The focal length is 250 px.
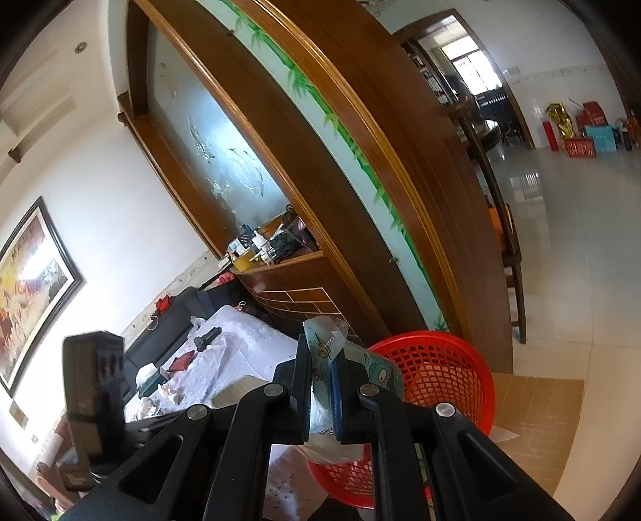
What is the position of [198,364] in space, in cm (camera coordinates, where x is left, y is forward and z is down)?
(38.8, 71.5, 28.6)

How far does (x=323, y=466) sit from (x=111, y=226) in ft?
7.635

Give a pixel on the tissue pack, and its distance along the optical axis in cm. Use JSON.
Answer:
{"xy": [324, 340], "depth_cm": 11.3}

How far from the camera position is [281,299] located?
97.0cm

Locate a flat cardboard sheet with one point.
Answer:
[537,417]

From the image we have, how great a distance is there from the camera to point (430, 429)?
60 mm

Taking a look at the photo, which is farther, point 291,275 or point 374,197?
point 291,275

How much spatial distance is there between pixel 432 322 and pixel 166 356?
183.0 cm

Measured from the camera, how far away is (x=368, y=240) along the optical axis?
0.603 m

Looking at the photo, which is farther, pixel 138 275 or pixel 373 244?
pixel 138 275

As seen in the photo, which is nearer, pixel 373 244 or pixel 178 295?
pixel 373 244

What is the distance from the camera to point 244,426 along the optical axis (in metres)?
0.059

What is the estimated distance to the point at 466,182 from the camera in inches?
16.11

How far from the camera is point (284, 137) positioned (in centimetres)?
47.5

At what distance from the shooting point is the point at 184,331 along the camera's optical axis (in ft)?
5.542

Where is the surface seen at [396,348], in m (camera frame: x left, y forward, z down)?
(-0.106, 0.305, 0.094)

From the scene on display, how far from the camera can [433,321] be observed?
2.332 ft

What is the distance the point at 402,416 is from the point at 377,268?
0.578 m

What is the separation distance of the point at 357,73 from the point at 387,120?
8.5 cm
